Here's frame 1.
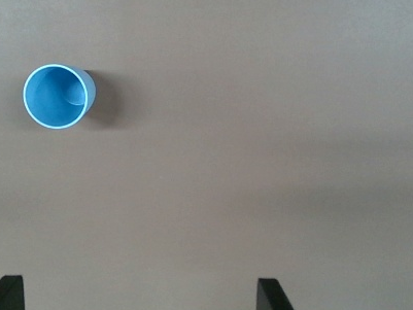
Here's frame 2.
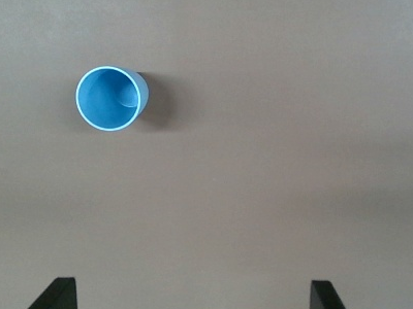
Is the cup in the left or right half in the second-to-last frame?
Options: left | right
left
